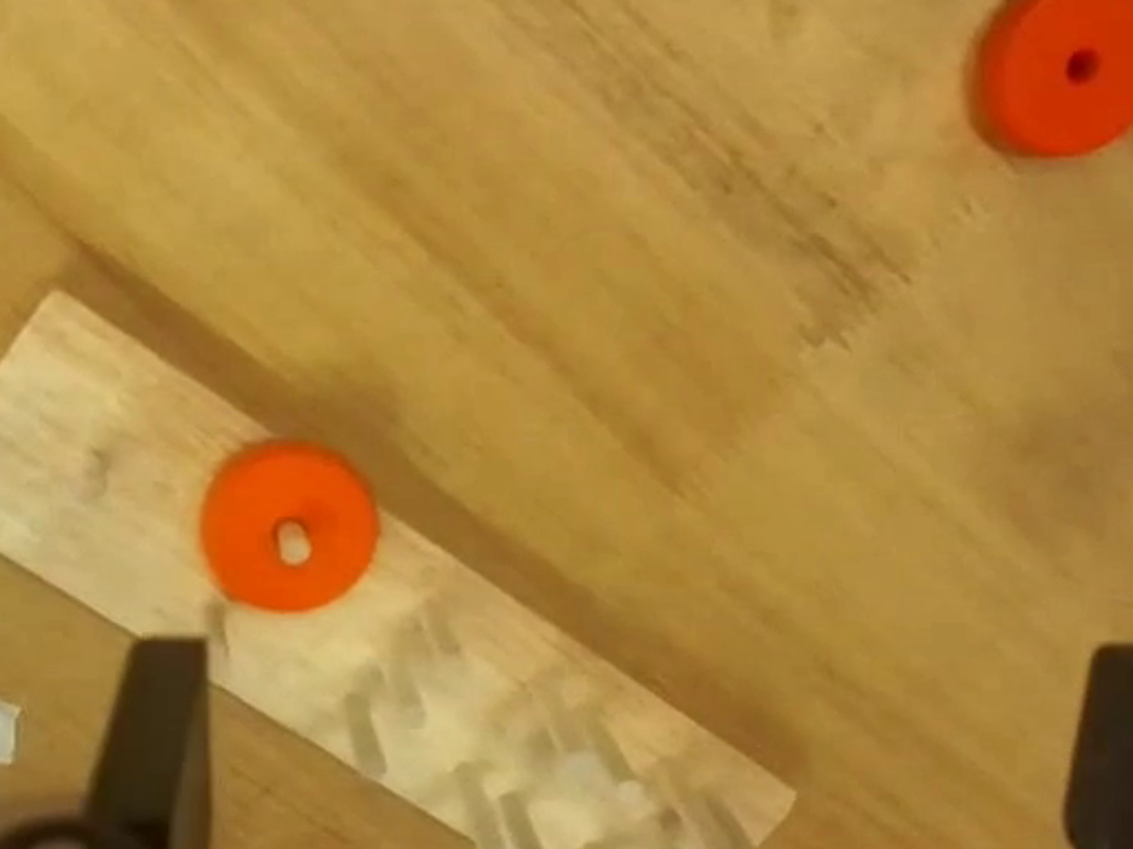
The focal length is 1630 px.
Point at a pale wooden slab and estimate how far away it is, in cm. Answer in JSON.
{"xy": [87, 446], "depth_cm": 32.9}
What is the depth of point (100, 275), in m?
0.328
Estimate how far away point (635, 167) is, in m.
0.336
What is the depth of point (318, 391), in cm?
34.4
